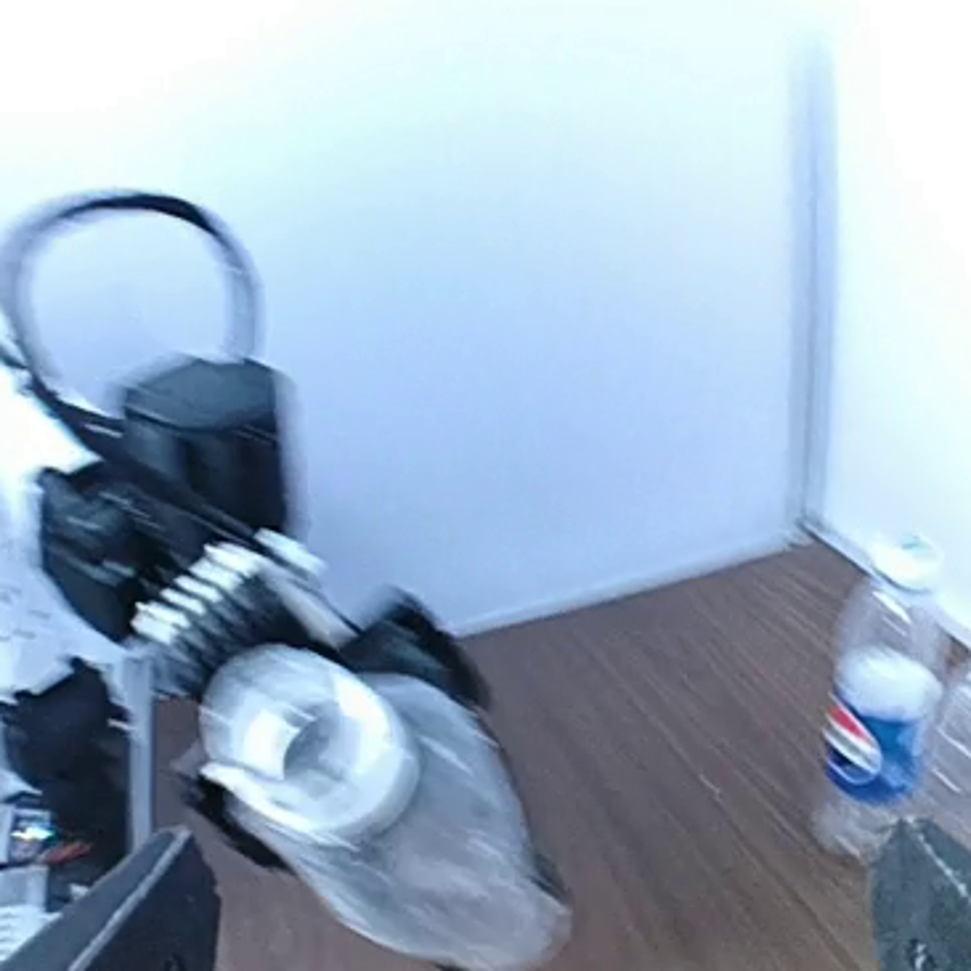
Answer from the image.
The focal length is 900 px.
- In the unaltered camera image, is the bottle @ (887, 627) to the right or left of the gripper?
- right
- Turning the photo 90 degrees so its right edge becomes the bottom, would the cap @ (906, 561) be above or below the gripper?
- below
